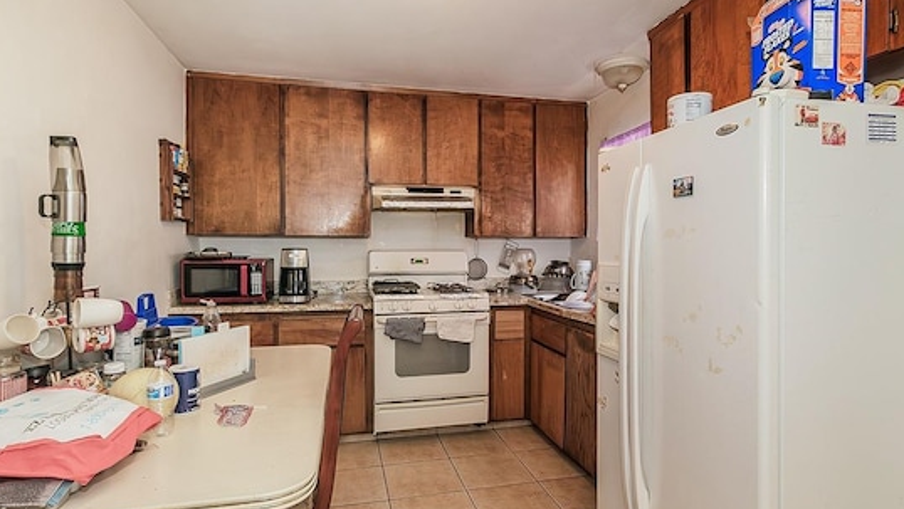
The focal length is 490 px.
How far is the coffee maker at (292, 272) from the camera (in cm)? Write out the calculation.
Edge pixels: (293, 247), (293, 303)
Real span ≈ 37.6 cm
Apparent span = 303 − 247 = 56 px
Distance from the camera = focal length × real span ÷ apparent span = 490 × 37.6 ÷ 56 = 329.0 cm
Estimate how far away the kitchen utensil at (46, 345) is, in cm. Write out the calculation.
Edge pixels: (62, 328), (35, 358)
Real span ≈ 10.9 cm
Apparent span = √((62 − 35)² + (358 − 328)²) = 40 px
Distance from the camera = focal length × real span ÷ apparent span = 490 × 10.9 ÷ 40 = 133.5 cm
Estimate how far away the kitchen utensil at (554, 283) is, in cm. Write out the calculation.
Edge pixels: (538, 282), (570, 285)
Real span ≈ 25.4 cm
Apparent span = √((570 − 538)² + (285 − 282)²) = 32 px
Distance from the camera = focal length × real span ÷ apparent span = 490 × 25.4 ÷ 32 = 388.9 cm
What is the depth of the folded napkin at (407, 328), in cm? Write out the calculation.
Edge pixels: (384, 328), (424, 330)
Real span ≈ 25.7 cm
Apparent span = √((424 − 384)² + (330 − 328)²) = 40 px
Distance from the camera = focal length × real span ÷ apparent span = 490 × 25.7 ÷ 40 = 314.8 cm
